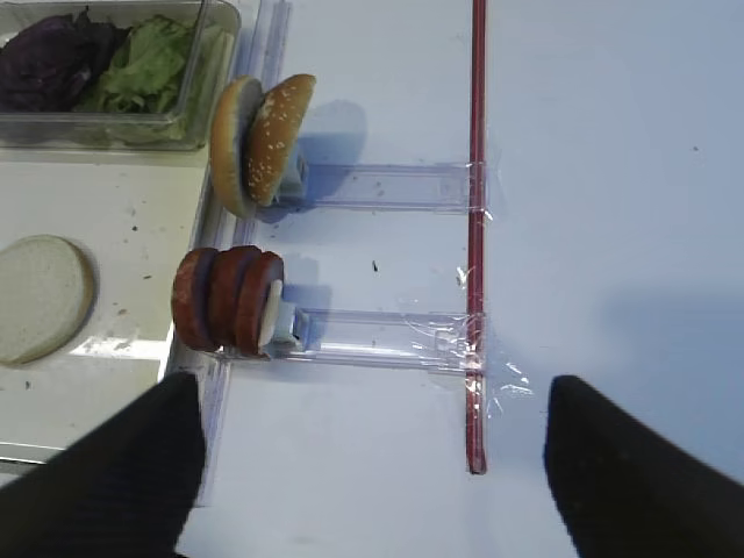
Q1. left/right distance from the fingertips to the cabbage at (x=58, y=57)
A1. Left by 23.3 cm

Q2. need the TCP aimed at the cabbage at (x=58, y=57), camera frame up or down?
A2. Up

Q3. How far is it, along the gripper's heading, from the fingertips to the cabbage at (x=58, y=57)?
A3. 35.5 cm

